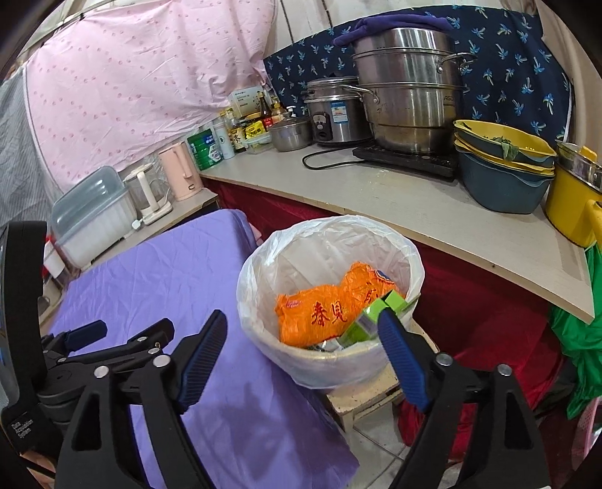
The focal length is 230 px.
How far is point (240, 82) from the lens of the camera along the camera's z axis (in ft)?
3.342

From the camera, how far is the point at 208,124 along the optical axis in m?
1.035

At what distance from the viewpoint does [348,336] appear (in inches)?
10.59

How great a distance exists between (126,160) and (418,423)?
1.568 metres

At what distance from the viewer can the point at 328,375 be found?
0.259 metres

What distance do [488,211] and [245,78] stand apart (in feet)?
4.305

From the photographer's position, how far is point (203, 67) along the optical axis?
0.834 meters

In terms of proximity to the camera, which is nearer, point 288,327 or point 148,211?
point 288,327

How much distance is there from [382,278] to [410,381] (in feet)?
0.878

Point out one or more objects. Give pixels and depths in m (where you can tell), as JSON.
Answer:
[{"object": "orange wrappers", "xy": [323, 312], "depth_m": 0.320}, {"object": "green carton", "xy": [373, 319]}]

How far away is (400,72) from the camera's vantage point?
34.6cm

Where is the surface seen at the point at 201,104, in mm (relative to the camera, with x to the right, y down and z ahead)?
(-518, -760, 930)

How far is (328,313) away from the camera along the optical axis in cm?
32.3

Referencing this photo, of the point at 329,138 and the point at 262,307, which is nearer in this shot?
the point at 262,307

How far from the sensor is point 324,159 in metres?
0.687

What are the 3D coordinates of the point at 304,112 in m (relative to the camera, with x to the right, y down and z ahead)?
(0.008, -0.781, 1.128)

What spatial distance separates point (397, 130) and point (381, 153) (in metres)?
0.077

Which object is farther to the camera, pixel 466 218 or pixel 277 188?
pixel 277 188
